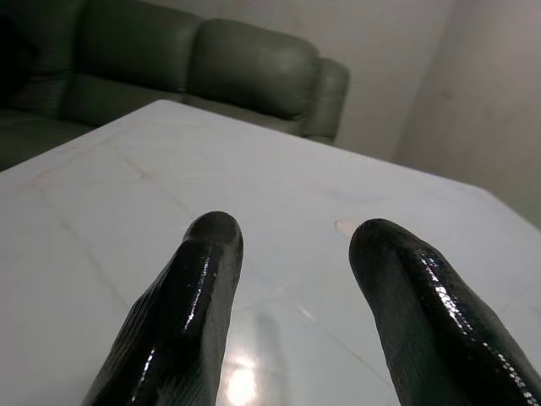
Estimate the distance from the camera to the spot at (133, 165).
(A) 46.1 cm
(B) 21.1 cm
(C) 100.7 cm
-> A
Estimate the distance from the camera to the spot at (278, 205).
(A) 179.3 cm
(B) 45.9 cm
(C) 23.2 cm
(D) 90.7 cm
-> B
Estimate the distance from the camera to the spot at (85, 145).
(A) 10.5 cm
(B) 17.4 cm
(C) 28.8 cm
(D) 47.9 cm
-> D
Estimate the distance from the camera to the spot at (251, 199).
(A) 93.8 cm
(B) 45.5 cm
(C) 193.4 cm
-> B
Estimate the distance from the camera to the spot at (477, 185).
(A) 432.8 cm
(B) 913.5 cm
(C) 205.0 cm
(D) 97.1 cm
-> D
Estimate the distance from the camera to the spot at (185, 110).
(A) 56.0 cm
(B) 148.2 cm
(C) 91.1 cm
(D) 241.2 cm
-> C
